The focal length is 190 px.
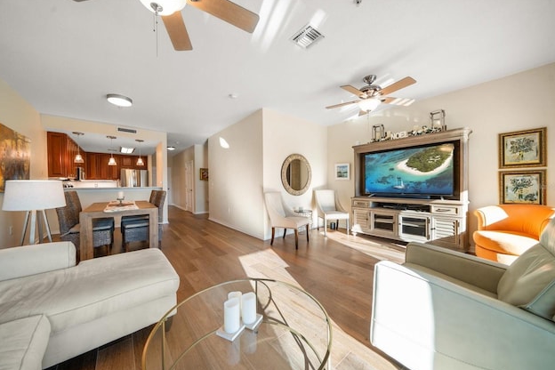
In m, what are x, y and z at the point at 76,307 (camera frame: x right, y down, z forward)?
(-1.12, 0.68, 1.08)

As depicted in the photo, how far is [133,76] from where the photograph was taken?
2.61 metres

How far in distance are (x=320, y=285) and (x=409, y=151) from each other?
2917mm

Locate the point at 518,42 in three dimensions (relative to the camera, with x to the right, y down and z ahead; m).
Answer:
(2.60, -1.53, 2.10)

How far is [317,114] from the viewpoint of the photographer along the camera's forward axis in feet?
13.8

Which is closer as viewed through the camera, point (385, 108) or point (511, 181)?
point (511, 181)

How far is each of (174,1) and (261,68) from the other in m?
1.49

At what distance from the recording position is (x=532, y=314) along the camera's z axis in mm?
774

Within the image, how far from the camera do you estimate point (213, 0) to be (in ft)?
3.92

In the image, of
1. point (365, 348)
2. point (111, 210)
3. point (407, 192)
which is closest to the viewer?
point (365, 348)

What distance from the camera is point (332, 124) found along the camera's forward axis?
4918 mm

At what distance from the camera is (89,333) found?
3.79ft

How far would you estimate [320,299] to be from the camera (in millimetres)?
1854

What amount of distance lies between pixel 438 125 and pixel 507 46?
1294 mm

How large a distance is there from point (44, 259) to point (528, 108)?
5.46 m

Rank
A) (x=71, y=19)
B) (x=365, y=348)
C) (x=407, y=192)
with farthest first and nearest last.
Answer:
(x=407, y=192) → (x=71, y=19) → (x=365, y=348)

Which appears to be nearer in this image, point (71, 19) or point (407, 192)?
point (71, 19)

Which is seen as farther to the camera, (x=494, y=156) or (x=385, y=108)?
(x=385, y=108)

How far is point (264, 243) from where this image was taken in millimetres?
3619

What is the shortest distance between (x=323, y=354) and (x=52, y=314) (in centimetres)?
155

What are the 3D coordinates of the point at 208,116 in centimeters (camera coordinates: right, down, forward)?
(-148, -147, 416)

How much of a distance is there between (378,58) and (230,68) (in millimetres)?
1787

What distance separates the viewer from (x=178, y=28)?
1413 mm
